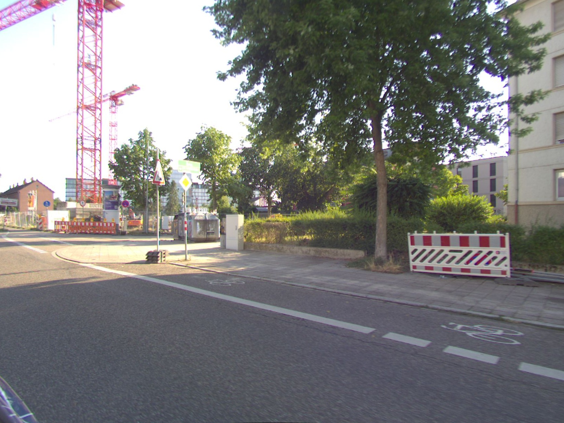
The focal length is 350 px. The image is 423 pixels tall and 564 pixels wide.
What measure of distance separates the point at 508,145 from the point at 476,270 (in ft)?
16.4

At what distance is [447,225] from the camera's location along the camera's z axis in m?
24.5

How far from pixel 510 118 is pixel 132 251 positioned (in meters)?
13.8

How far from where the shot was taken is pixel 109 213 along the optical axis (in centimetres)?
3075

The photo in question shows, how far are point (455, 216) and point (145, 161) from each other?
26.6 m

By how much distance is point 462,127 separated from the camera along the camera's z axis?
1012cm

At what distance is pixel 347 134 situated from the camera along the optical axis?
10.9 metres

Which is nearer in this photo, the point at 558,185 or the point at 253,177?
the point at 558,185

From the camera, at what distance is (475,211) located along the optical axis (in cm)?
2354

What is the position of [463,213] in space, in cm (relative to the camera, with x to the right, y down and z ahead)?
(1200, 15, 2351)

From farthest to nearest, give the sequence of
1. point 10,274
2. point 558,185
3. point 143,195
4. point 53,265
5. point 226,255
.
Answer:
point 143,195, point 558,185, point 226,255, point 53,265, point 10,274

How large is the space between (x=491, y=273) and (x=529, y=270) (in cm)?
73

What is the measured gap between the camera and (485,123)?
10.1 m

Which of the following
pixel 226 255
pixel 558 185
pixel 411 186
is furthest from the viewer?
pixel 558 185

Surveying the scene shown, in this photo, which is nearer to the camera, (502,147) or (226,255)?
(502,147)

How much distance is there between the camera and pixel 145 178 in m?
32.9

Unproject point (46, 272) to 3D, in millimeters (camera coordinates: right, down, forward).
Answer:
(-6099, 1534, 9004)

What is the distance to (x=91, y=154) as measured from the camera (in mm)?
39085

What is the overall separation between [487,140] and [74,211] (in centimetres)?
3829

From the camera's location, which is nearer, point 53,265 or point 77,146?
point 53,265

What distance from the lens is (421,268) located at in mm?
8797

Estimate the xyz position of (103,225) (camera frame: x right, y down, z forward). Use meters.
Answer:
(-15.30, 1.19, 29.90)

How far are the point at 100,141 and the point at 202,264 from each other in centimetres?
3432
